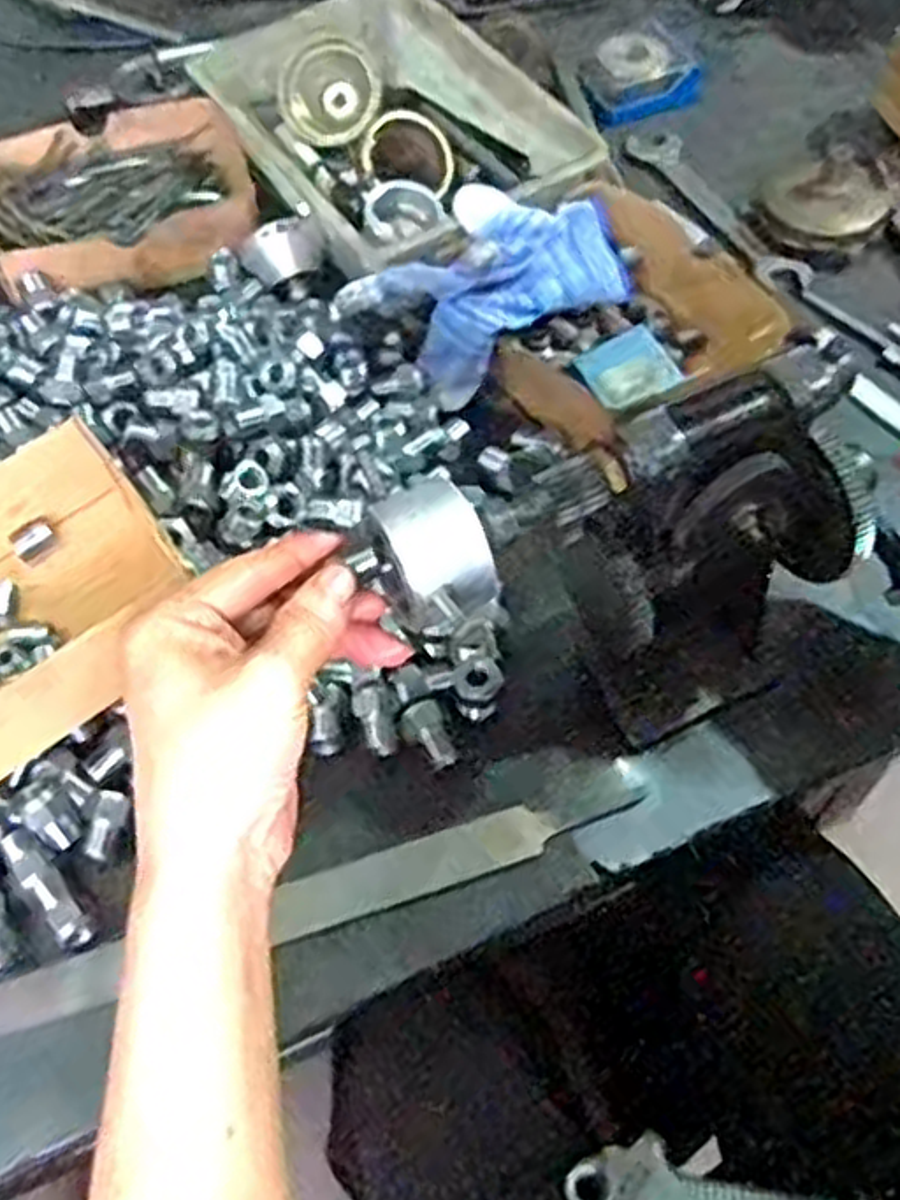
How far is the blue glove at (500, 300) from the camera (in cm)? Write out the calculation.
Opposite edges: (379, 310), (596, 199)
Real size ≈ 13.7 cm
Size in pixels = √((596 − 379)² + (310 − 199)²) = 244 px
Focal length ≈ 1100 px
Distance from the camera = focal length × real size ÷ size in pixels = 1100 × 13.7 ÷ 244 = 61.8 cm
